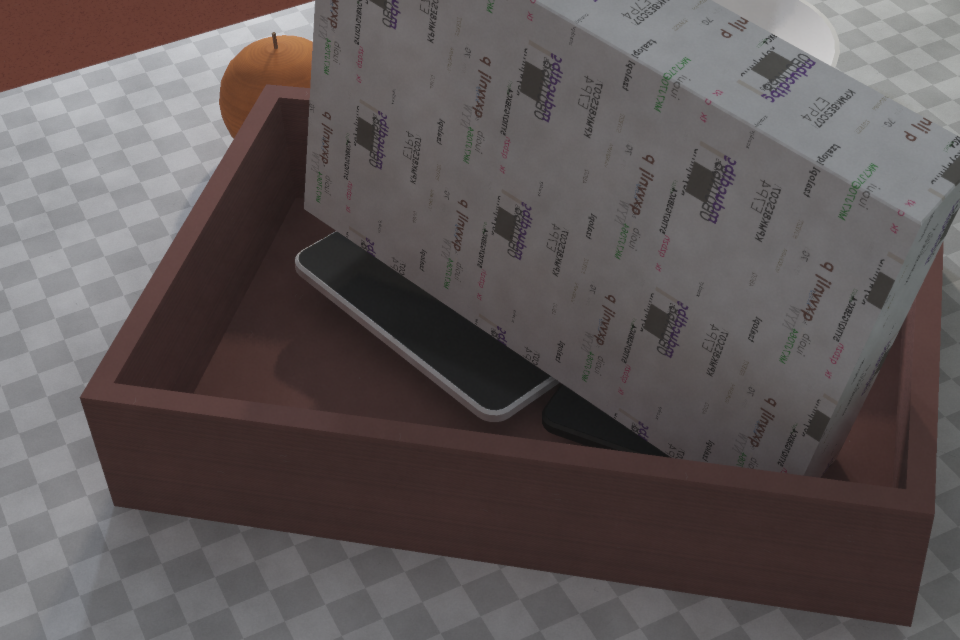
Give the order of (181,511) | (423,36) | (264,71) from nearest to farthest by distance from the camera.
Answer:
1. (423,36)
2. (181,511)
3. (264,71)

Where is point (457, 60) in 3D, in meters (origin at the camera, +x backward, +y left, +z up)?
(-0.689, 0.010, 0.114)

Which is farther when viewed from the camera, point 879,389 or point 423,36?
point 879,389

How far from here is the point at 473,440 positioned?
68.5 cm

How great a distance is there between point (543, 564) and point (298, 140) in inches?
12.55

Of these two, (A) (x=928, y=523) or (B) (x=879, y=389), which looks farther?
(B) (x=879, y=389)

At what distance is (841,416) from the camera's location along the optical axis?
27.23 inches

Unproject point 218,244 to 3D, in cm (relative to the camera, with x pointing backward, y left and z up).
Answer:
(-83.1, 13.9, 4.0)

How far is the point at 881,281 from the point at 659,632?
0.193 metres

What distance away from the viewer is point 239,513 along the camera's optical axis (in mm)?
749

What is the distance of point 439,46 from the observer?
0.692m

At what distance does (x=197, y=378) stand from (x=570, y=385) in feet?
0.658

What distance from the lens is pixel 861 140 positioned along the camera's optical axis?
60.6 cm

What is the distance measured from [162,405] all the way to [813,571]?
0.981ft

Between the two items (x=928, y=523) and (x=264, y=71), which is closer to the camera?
(x=928, y=523)

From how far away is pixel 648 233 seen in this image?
0.673 m

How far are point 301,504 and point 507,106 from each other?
0.209m

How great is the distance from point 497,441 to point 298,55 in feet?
1.136

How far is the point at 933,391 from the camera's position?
2.269ft

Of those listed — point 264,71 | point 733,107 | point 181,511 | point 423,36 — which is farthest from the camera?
point 264,71

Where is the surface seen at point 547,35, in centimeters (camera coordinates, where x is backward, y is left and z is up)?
(-64.6, -2.8, 11.7)

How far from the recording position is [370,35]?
2.352 ft

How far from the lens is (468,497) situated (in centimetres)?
70.1
